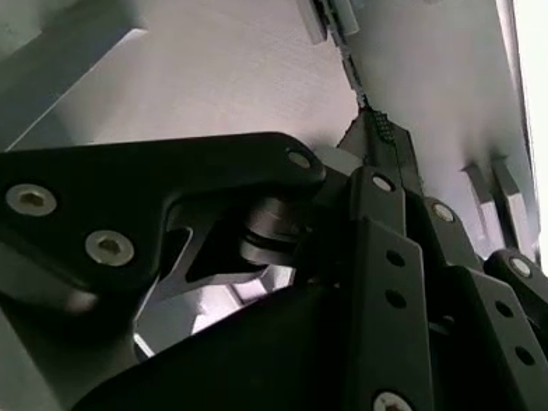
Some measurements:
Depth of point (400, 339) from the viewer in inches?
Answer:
3.1 inches
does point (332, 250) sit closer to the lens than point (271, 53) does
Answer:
yes
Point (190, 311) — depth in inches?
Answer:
10.5 inches
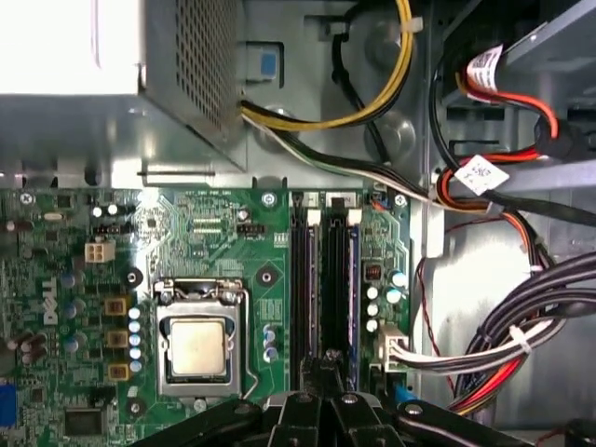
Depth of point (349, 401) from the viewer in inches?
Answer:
4.1 inches
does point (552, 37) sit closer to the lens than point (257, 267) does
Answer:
yes
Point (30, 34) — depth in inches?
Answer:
2.4 inches
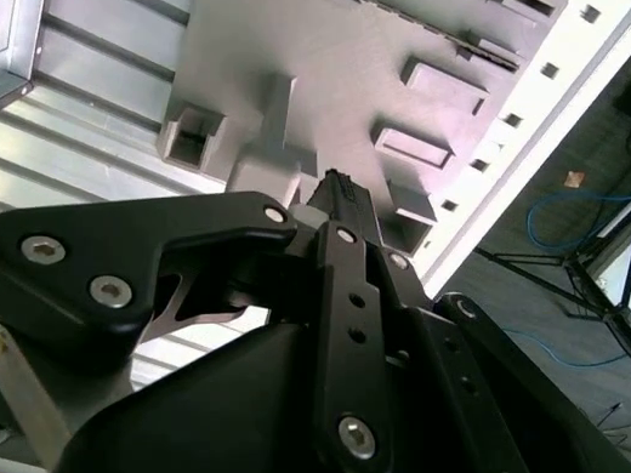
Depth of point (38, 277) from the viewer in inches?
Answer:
2.8 inches
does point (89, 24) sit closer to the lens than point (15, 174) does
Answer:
yes
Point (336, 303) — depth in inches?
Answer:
3.6 inches
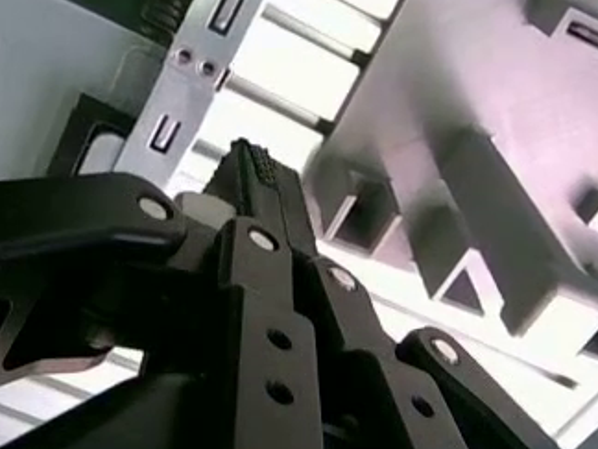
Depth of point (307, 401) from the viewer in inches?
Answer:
3.4 inches
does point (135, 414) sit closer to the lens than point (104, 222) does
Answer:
yes
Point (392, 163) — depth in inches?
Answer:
15.6 inches
